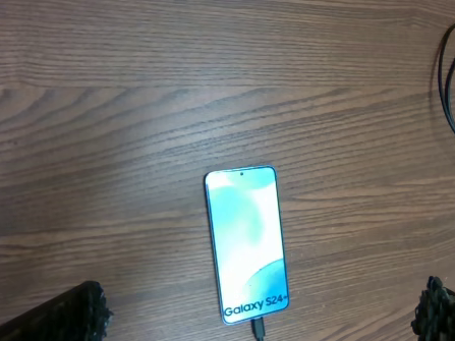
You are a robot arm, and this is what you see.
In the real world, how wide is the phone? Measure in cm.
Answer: 7.4
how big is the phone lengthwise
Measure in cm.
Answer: 15.7
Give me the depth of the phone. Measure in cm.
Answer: 33.8
